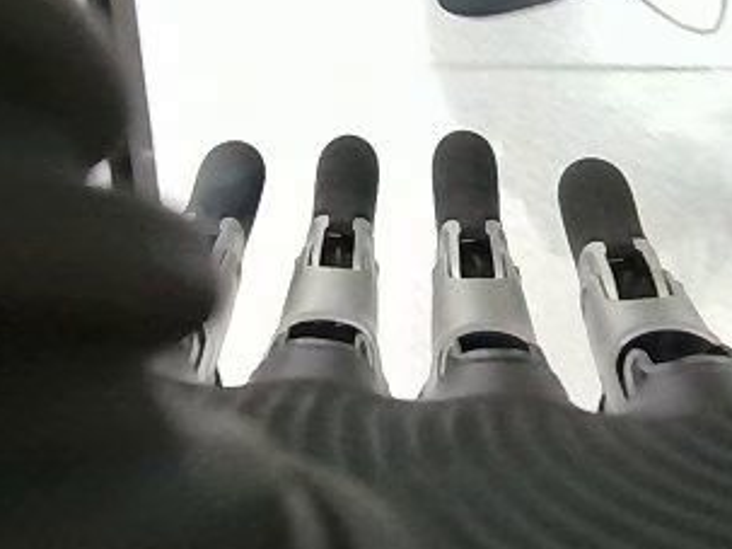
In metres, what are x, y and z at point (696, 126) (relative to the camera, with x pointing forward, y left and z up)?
(0.525, -0.244, 0.110)

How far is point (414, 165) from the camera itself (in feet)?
2.000

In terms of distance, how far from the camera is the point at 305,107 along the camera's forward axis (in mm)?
620

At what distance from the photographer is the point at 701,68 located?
50.8cm

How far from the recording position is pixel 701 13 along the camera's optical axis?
1.617 ft

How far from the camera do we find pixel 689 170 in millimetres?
538

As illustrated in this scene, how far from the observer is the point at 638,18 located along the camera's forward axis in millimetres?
507

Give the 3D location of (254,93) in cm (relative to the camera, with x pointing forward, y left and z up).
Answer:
(62.8, 10.1, 16.4)

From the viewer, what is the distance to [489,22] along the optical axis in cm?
54.1

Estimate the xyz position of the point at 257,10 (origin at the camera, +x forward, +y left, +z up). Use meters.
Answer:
(0.595, 0.095, 0.229)

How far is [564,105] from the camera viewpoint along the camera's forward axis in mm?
547

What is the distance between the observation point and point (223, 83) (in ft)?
2.076
